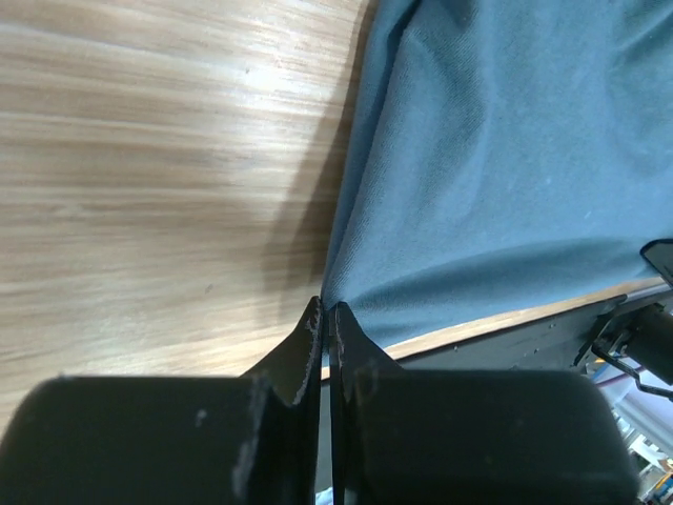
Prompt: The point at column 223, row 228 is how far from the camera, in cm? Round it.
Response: Roughly 13 centimeters

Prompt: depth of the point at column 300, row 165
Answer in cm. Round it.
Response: Roughly 13 centimeters

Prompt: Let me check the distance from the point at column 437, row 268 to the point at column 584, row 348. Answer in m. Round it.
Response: Roughly 0.33 meters

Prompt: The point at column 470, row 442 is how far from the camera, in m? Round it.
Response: Roughly 0.03 meters

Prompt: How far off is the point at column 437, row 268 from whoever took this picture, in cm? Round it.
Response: Roughly 18 centimeters

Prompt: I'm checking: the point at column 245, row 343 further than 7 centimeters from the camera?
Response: Yes

